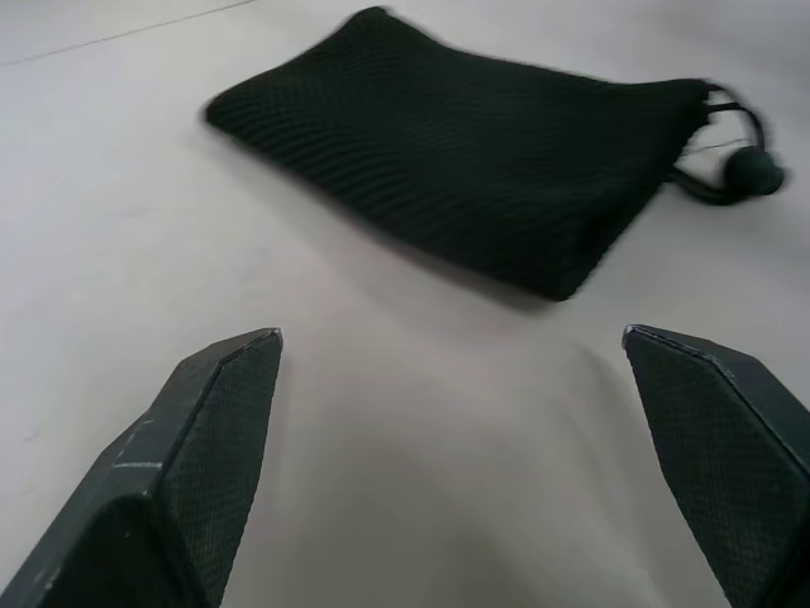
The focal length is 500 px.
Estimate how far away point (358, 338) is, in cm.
11.3
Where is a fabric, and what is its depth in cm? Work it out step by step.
Pixel: (510, 148)
Endpoints: (217, 97), (652, 195)
Size in the image = sqrt((652 - 217)**2 + (195 - 97)**2) = 446 px
Real size ~ 14.5 cm
Depth = focal length * real size / size in the image = 500 * 14.5 / 446 = 16.3 cm
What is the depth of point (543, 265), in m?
0.12
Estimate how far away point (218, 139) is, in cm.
16.9
